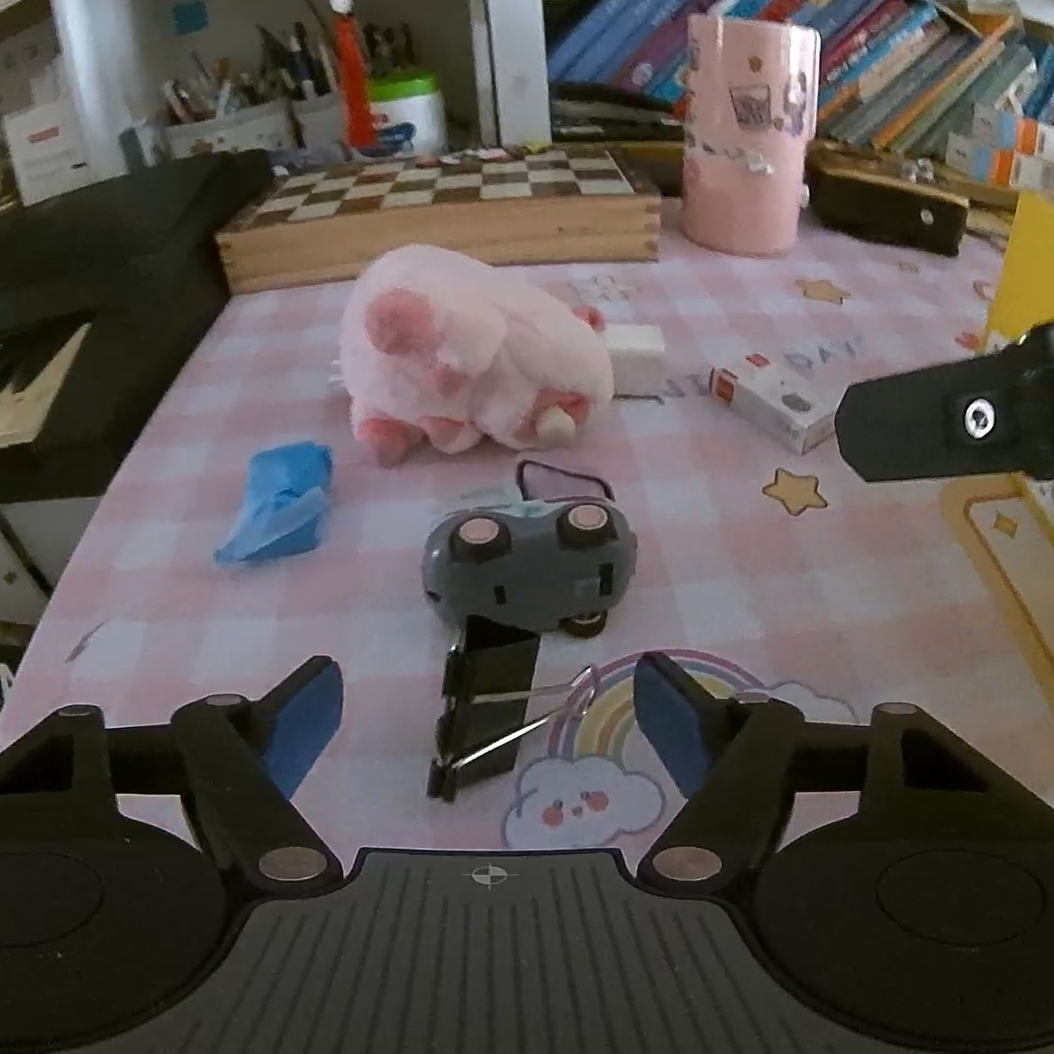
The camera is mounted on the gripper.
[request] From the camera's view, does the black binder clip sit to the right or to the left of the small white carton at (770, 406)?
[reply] left
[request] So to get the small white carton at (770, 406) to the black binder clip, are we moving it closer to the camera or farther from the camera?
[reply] closer
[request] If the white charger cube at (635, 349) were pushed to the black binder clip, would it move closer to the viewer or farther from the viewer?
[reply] closer
